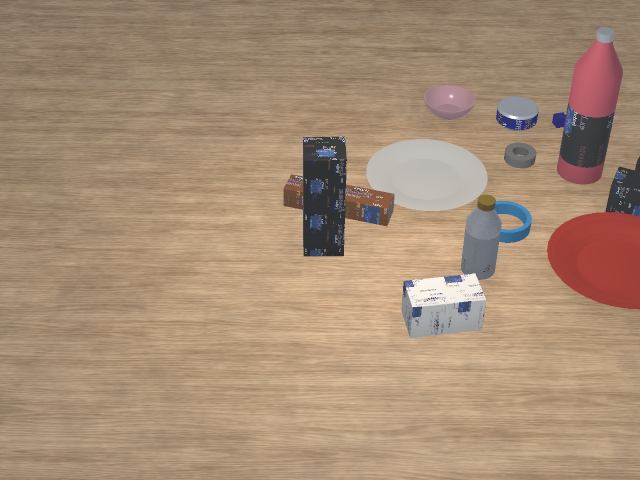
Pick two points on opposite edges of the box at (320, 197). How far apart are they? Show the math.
True size ≈ 7.2 cm
Edges: (303, 197), (345, 197)
Size in the image = 345 - 303 = 42 px
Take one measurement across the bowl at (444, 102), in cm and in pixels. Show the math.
True size ≈ 10.2 cm
Edges: (425, 102), (474, 102)
Size in the image = 474 - 425 = 49 px
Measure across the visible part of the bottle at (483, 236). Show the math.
True size ≈ 5.9 cm
Edges: (465, 234), (499, 239)
Size in the image = √((499 - 465)² + (239 - 234)²) = 34 px
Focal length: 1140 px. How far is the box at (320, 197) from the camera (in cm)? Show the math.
Distance from the camera = focal length · true size / size in the image = 1140 · 7.2 / 42 = 195.4 cm
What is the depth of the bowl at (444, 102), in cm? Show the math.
Distance from the camera = focal length · true size / size in the image = 1140 · 10.2 / 49 = 237.3 cm
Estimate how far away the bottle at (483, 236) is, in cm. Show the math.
Distance from the camera = focal length · true size / size in the image = 1140 · 5.9 / 34 = 197.8 cm
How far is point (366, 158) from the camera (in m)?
2.273
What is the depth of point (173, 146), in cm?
229.8
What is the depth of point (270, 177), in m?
2.221
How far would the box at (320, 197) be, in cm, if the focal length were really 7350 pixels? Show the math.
Distance from the camera = focal length · true size / size in the image = 7350 · 7.2 / 42 = 1260.0 cm
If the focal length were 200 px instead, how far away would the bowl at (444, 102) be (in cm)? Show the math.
Distance from the camera = focal length · true size / size in the image = 200 · 10.2 / 49 = 41.6 cm
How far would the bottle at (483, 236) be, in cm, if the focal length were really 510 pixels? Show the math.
Distance from the camera = focal length · true size / size in the image = 510 · 5.9 / 34 = 88.5 cm
